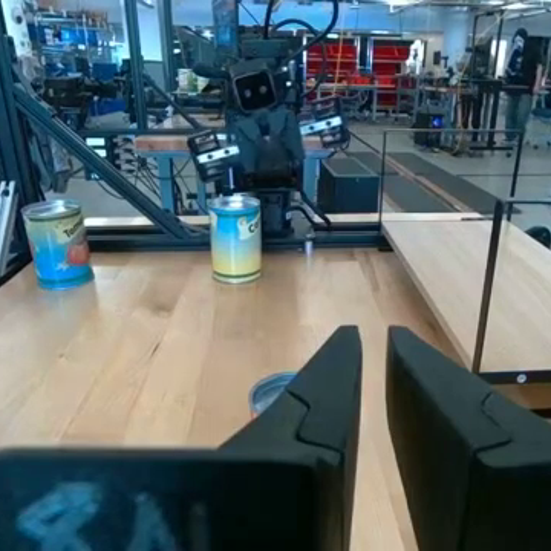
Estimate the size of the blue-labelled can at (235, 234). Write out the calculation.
Physical size: about 11.1 cm
Endpoints: (234, 196), (238, 282)
Size in the image = sqrt((238 - 234)^2 + (282 - 196)^2) = 86 px
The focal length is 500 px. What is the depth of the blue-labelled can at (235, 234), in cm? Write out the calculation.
Distance = focal length * physical size / size in the image = 500 * 11.1 / 86 = 64.5 cm
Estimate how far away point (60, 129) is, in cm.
68.1
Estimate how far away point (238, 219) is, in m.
0.621
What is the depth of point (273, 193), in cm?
74.8
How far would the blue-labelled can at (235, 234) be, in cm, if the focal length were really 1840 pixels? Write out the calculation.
Distance = focal length * physical size / size in the image = 1840 * 11.1 / 86 = 237.5 cm
